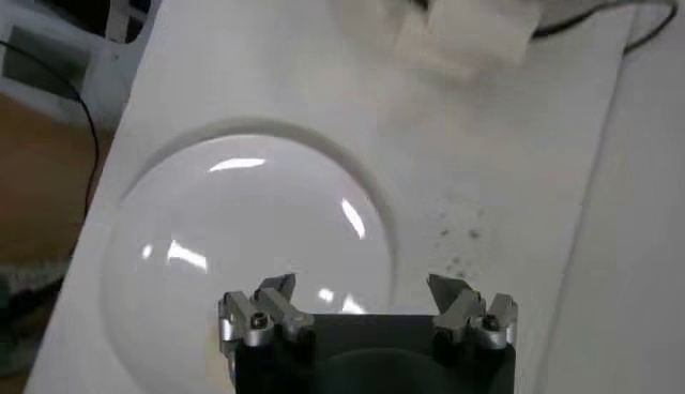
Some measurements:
Judging by depth only, is the plate seen at 246,236 nearer to the viewer than the spot at pixel 561,77? Answer yes or no.
yes
How far does the spot at pixel 423,110 lie from the point of view of this shot?
449mm
How far from the camera would you say the spot at pixel 497,196 is?
469mm
Which sits closer to the camera, the spot at pixel 314,103 or the spot at pixel 57,114, in this frame?
the spot at pixel 314,103
I'd like to know the distance between the spot at pixel 194,71 and the plate seen at 246,236.
200mm
So how far away from us is the spot at pixel 194,71 in this picture?
402mm
Quick one: depth of the spot at pixel 338,212?
421mm
